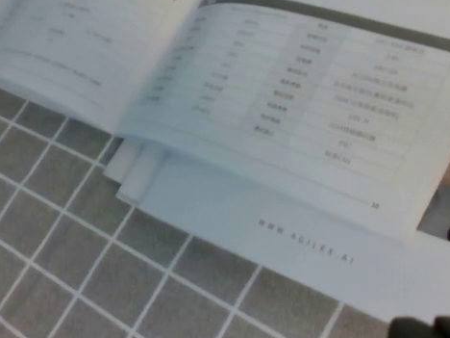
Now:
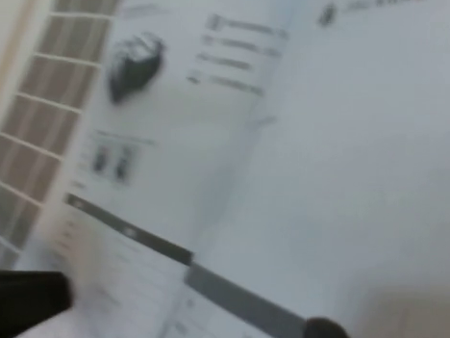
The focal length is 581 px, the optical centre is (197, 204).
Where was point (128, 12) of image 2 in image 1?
out of view
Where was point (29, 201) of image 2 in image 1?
out of view
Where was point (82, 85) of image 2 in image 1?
out of view
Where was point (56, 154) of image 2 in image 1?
out of view
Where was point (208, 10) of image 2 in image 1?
out of view
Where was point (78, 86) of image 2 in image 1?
out of view
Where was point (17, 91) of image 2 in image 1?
out of view
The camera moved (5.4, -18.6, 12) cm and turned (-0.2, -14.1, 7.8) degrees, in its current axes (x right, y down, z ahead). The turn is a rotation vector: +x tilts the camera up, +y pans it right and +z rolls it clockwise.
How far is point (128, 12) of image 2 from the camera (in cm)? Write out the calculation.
Match in image 1: out of view, so can't triangulate
Depth by eye: about 43.0 cm
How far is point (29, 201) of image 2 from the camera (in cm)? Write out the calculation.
Match in image 1: out of view, so can't triangulate
Depth by eye: about 45.6 cm
